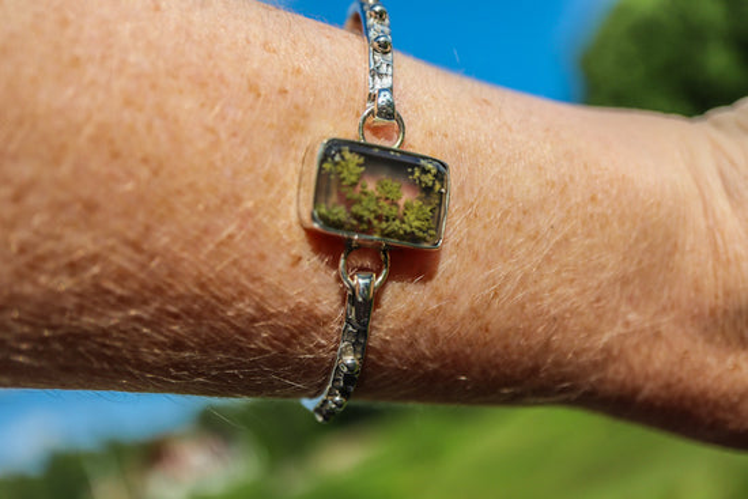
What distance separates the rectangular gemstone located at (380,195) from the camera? 15.2 cm
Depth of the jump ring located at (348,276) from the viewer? 15.7 cm
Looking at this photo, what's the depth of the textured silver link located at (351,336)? 15.8 cm
